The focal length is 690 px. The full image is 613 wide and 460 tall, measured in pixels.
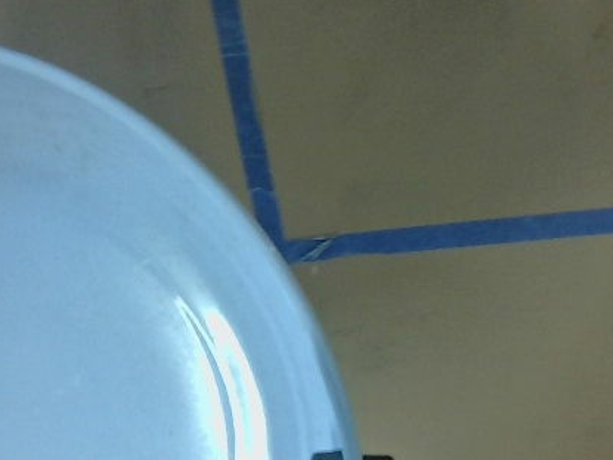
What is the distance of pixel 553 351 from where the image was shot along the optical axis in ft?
0.882

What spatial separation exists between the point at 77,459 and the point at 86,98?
4.06 inches

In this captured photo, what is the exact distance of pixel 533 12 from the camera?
0.768 ft

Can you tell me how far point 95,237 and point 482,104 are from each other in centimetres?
14.0

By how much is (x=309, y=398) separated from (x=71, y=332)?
7.6 centimetres

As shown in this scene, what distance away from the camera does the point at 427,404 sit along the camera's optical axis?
0.283 metres

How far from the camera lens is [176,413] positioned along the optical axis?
195 millimetres

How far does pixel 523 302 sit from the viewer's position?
0.869ft

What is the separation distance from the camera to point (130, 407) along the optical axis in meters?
0.196

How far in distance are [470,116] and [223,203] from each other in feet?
0.353

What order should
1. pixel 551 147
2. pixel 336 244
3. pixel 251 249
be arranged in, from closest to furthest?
pixel 251 249
pixel 551 147
pixel 336 244

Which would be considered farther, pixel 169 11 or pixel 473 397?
pixel 473 397

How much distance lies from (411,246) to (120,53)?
5.16 inches

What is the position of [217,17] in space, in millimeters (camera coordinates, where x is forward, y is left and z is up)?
(249, 32, 76)

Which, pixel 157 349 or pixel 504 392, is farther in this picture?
pixel 504 392

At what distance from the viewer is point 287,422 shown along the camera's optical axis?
0.607 ft

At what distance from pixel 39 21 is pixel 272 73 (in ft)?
0.295

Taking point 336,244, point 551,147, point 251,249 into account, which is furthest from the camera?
point 336,244

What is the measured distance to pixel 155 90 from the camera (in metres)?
0.260

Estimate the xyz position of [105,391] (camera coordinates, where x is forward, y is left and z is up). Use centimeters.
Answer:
(19.8, 5.8, -4.7)

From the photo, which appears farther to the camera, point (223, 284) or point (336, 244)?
point (336, 244)

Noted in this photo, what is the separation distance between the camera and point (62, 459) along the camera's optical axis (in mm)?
199

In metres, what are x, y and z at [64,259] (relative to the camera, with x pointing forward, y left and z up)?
(0.204, 0.072, -0.009)
